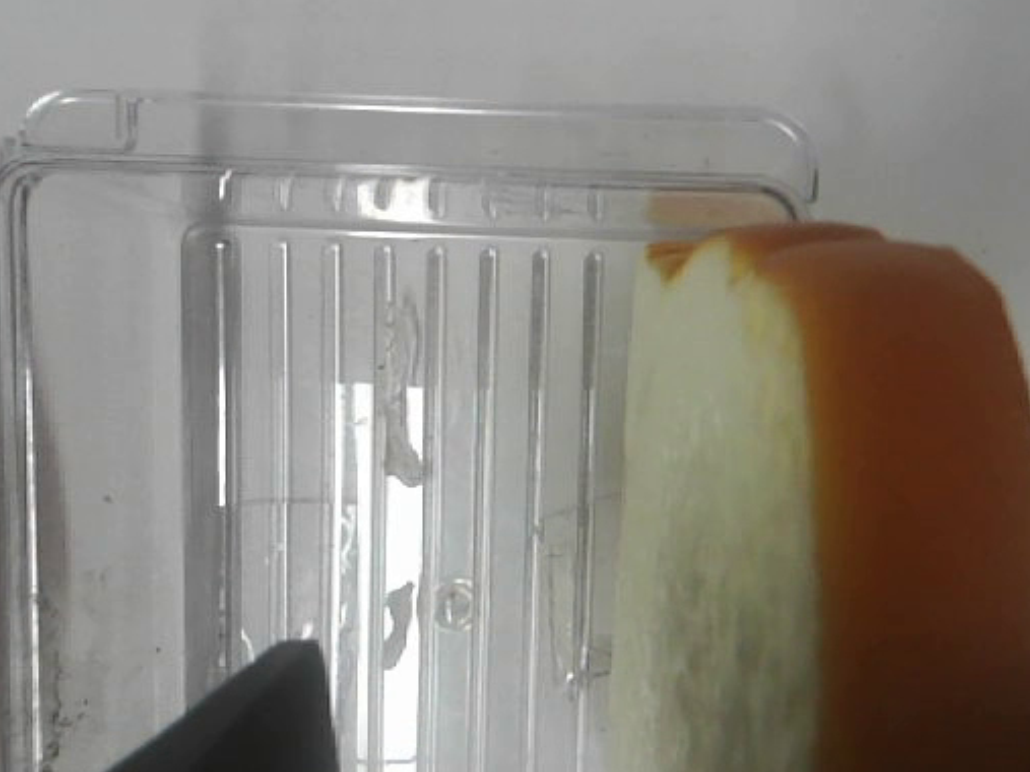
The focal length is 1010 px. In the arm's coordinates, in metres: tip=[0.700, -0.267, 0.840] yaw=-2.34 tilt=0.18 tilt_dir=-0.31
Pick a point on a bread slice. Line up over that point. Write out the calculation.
Bread slice: at (833, 675)
Spot straight below the gripper: (636, 644)
Gap right in the picture ≈ 0.017 m
Gap up in the picture ≈ 0.022 m, after correcting for the viewing angle (in raw pixels, the point is below the landing spot)
Picture right, in the arm's axes = (cos(yaw), sin(yaw)) = (cos(-2.34), sin(-2.34)) = (-0.696, -0.718)
Picture up, in the arm's axes = (-sin(yaw), cos(yaw)) = (0.718, -0.696)
Move = gap right * picture right + gap up * picture up = 0.017 * (-0.696, -0.718) + 0.022 * (0.718, -0.696) = (0.004, -0.028) m
Goal = tip + move = (0.700, -0.267) + (0.004, -0.028) = (0.704, -0.295) m
Distance to move = sqrt(0.004^2 + (-0.028)^2) = 0.028 m
Lined up already (within 0.02 m)? 0.028 >= 0.02, so no
